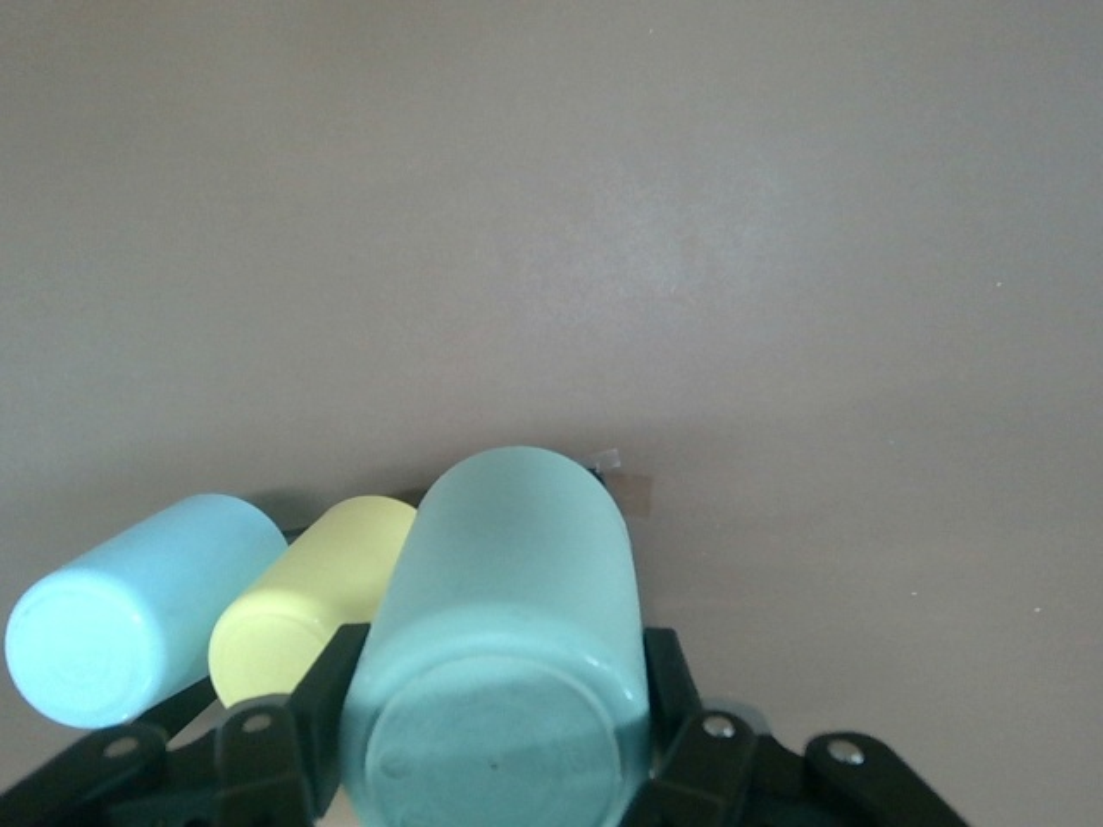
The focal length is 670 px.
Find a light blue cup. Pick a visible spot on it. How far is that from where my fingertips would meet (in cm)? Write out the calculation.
Where the fingertips would meet: at (511, 658), depth ~ 16.4 cm
Light blue cup: at (495, 705), depth ~ 11.1 cm
Ahead = object depth - fingertip depth = 11.1 - 16.4 = -5.3 cm
Right of the fingertips ~ 0.1 cm
Down from the fingertips ~ -1.1 cm
Total distance = sqrt(ahead**2 + right**2 + down**2) = sqrt((-5.3)**2 + 0.1**2 + (-1.1)**2) = 5.4 cm
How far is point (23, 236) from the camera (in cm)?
37.3
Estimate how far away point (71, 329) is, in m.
0.38
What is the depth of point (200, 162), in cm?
36.5
